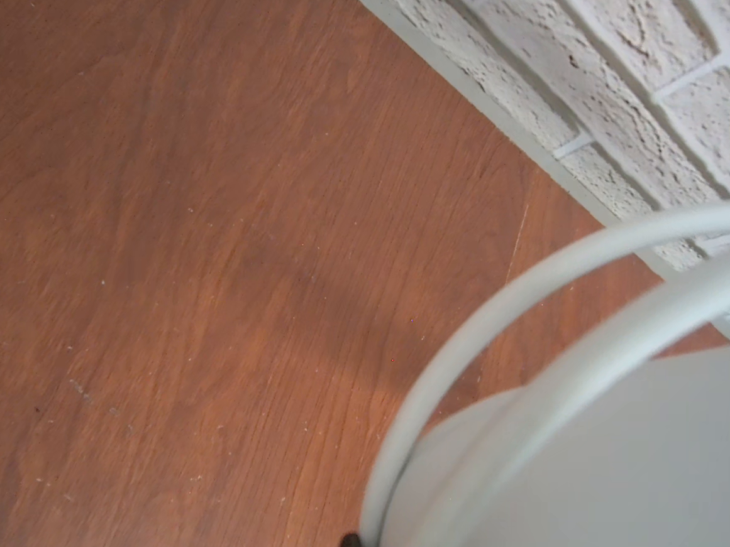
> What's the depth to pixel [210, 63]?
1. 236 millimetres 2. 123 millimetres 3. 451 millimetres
1.
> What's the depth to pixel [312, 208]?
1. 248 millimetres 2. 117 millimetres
1.
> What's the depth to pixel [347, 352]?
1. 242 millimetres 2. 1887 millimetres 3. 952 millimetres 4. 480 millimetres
1.
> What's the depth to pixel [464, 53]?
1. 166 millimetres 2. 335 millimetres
2.
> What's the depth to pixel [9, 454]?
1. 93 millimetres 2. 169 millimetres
2.
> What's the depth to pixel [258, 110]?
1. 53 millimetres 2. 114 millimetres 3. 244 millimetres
3.
